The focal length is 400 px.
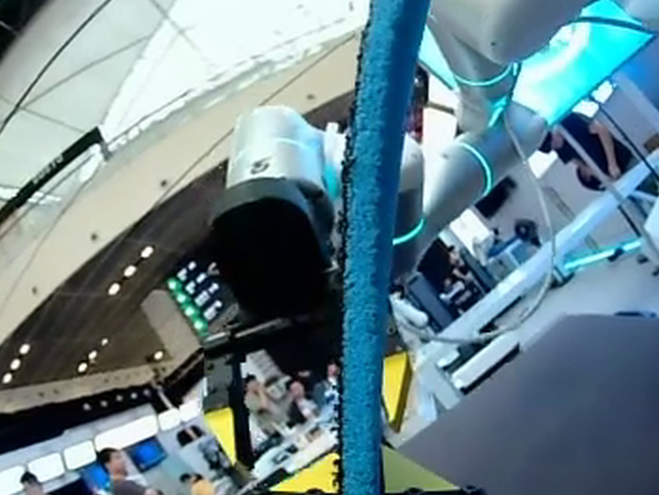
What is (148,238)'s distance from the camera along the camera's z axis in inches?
254.83

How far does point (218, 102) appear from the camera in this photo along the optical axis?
20.567 feet

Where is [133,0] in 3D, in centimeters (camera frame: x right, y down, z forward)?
(-265.9, -334.8, 412.0)

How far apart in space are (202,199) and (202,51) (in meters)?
2.496

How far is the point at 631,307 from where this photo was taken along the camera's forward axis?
2.123 m

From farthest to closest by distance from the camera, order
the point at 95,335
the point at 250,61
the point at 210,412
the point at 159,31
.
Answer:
1. the point at 95,335
2. the point at 250,61
3. the point at 159,31
4. the point at 210,412

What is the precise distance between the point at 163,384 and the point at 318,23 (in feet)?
22.081

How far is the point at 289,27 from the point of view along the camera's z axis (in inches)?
219.49

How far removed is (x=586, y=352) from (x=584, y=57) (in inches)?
43.13

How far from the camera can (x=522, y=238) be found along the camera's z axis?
5019 millimetres

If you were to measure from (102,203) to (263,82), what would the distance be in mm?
3247

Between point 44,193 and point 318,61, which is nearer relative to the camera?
point 44,193

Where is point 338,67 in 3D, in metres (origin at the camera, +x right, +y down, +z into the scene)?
(0.102, -3.016, 6.193)

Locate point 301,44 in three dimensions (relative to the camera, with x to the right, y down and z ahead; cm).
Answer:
(-51.9, -333.6, 595.1)

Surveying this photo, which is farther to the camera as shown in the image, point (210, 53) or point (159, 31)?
point (210, 53)

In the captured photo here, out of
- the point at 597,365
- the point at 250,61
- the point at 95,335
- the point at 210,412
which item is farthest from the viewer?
the point at 95,335

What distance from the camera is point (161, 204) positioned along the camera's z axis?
6.036m

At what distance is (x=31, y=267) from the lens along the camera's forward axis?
16.322ft

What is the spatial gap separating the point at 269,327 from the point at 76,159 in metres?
6.511

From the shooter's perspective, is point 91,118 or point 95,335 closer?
point 91,118

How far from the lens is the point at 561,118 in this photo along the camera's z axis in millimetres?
1140

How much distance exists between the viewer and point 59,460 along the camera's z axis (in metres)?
4.667

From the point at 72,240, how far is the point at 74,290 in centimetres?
113.8
